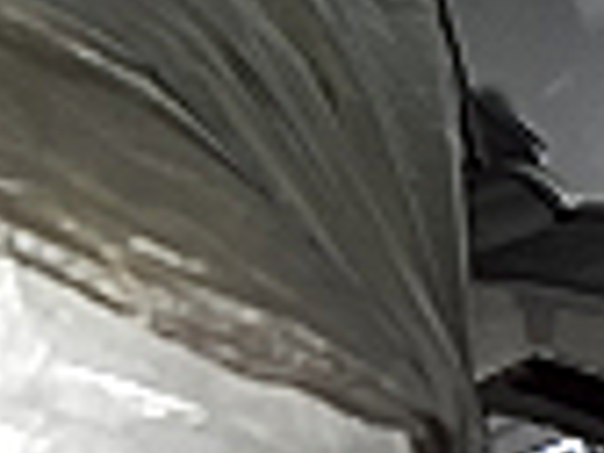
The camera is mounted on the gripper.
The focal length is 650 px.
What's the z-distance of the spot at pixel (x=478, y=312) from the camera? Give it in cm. approx. 28.7 cm
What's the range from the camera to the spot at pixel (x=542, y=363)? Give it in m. approx. 0.292 m
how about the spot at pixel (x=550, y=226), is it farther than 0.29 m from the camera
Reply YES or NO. YES
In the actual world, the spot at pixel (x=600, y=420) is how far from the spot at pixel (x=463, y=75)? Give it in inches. approx. 12.3 in
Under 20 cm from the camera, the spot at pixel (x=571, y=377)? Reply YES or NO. NO
